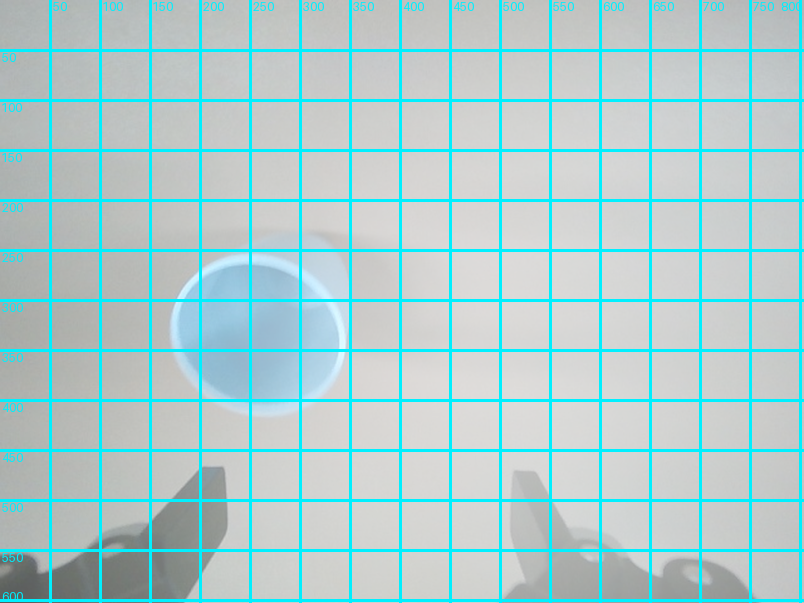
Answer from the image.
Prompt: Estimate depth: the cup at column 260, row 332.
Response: Around 0.287 m.

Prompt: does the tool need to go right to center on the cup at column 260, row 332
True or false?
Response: False.

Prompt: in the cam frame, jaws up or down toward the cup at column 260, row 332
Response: Up.

